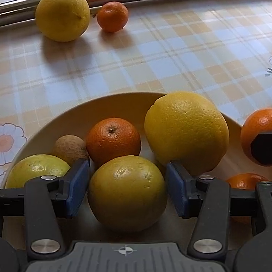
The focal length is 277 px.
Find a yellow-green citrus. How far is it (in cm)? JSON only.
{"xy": [126, 197], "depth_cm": 14.1}
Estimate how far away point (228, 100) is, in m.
0.26
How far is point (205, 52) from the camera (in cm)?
30.0
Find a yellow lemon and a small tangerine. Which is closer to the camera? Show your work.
Yellow lemon: at (62, 15), depth ≈ 25.7 cm
Small tangerine: at (112, 17), depth ≈ 29.2 cm
Compare the depths: 25.7 < 29.2
Answer: yellow lemon
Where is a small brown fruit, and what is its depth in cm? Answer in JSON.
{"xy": [68, 150], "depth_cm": 17.9}
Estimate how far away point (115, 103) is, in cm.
21.1
